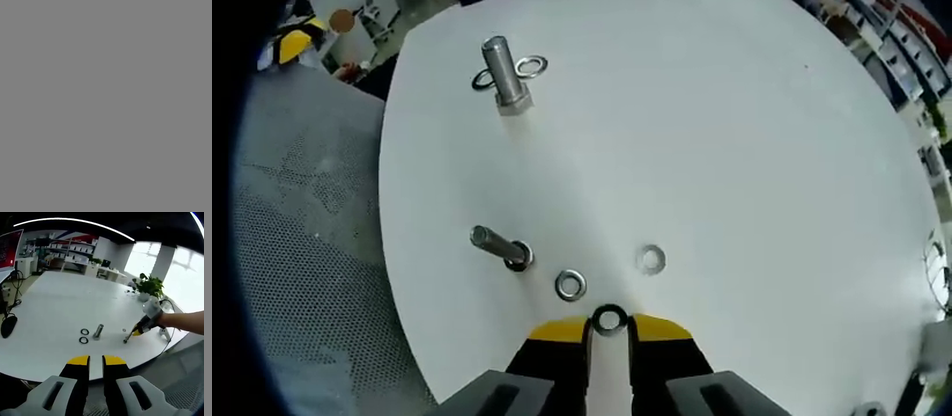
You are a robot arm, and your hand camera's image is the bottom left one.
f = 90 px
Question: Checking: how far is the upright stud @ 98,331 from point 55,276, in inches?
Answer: Straight line: 32.3 inches.

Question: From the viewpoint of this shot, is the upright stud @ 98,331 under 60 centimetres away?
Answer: yes

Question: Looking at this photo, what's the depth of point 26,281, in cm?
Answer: Maybe 228.0 centimetres.

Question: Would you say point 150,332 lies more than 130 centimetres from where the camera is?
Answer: no

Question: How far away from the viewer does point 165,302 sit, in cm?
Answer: I'd estimate 107.9 centimetres.

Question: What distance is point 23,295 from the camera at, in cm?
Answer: 40.6 centimetres.

